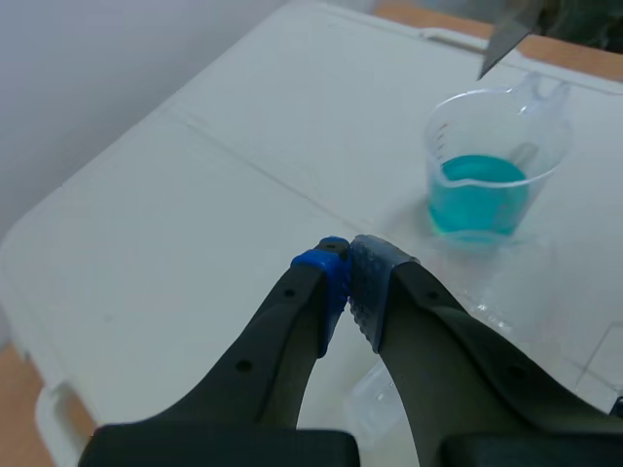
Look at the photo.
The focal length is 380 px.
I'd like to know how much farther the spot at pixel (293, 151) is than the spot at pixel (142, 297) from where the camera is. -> around 0.053 meters
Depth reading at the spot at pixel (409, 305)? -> around 0.088 meters
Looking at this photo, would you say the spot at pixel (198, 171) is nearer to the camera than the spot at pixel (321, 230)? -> no
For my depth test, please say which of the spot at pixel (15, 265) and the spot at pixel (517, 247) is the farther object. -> the spot at pixel (15, 265)
